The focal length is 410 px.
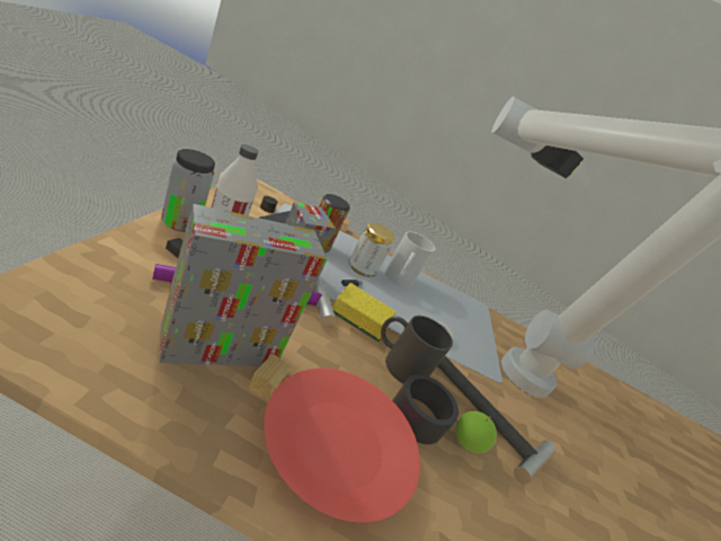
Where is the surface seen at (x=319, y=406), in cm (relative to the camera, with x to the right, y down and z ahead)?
(-5.9, 19.3, 58.9)

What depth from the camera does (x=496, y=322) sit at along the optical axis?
1.05 m

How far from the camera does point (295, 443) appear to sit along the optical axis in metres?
0.53

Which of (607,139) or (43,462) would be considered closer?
(607,139)

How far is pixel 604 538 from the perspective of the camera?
24.66 inches

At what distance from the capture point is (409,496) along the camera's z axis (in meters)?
0.51

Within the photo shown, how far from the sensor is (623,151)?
2.370 ft

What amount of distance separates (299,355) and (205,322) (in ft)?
0.60

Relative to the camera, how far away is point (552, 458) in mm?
723

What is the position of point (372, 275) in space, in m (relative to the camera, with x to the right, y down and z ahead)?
(0.027, 0.012, 0.947)

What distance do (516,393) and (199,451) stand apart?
2.028 ft

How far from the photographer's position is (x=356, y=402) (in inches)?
24.35

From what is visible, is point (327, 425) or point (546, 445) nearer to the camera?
point (327, 425)

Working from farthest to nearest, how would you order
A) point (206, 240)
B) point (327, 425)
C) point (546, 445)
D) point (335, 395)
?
point (546, 445) → point (335, 395) → point (327, 425) → point (206, 240)

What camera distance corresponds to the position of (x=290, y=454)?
50.3cm

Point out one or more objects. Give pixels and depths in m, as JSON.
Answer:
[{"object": "box", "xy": [238, 289], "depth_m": 0.505}, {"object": "hammer", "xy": [503, 426], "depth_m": 0.700}, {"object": "mug", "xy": [414, 349], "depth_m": 0.680}]

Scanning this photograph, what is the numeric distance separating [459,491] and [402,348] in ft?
0.73

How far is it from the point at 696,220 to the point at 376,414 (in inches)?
21.85
